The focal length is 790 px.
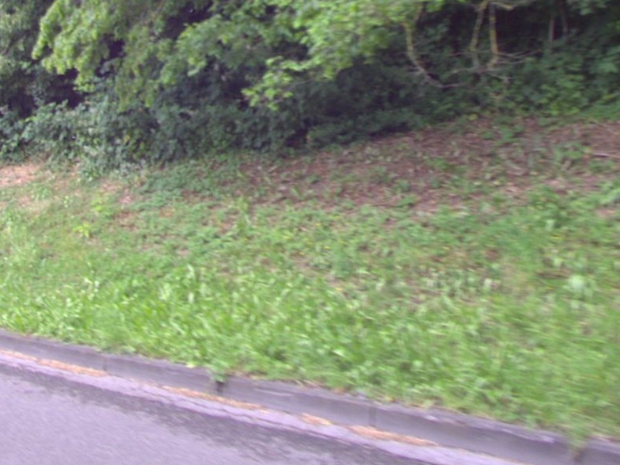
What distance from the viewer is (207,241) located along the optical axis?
7.52 m

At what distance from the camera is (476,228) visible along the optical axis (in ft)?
21.9

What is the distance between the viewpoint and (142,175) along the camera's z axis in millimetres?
9669

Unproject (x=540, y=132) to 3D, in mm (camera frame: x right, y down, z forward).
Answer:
(2234, -992, 8487)

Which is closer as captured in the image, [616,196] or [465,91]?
[616,196]

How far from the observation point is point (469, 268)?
6271 millimetres

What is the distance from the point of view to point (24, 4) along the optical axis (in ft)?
38.0

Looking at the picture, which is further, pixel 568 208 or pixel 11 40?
pixel 11 40

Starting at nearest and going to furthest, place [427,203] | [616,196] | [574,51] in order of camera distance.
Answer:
[616,196], [427,203], [574,51]

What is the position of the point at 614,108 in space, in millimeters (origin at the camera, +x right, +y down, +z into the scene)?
(2905, -1212, 8452)

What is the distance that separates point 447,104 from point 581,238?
3.59 m

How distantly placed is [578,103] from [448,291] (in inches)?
132

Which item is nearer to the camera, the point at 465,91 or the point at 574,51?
the point at 574,51

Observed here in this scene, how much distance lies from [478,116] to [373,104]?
1140mm

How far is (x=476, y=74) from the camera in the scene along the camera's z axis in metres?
9.17

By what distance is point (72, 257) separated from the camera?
792 cm

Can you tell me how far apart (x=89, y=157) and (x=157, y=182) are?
1466 mm

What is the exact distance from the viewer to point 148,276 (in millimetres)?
7066

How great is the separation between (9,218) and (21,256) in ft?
6.15

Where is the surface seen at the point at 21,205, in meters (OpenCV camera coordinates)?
(-3.77, -0.32, 9.94)

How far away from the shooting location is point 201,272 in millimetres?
7048

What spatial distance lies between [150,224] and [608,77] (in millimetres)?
4839

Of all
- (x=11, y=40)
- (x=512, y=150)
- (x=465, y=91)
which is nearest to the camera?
(x=512, y=150)
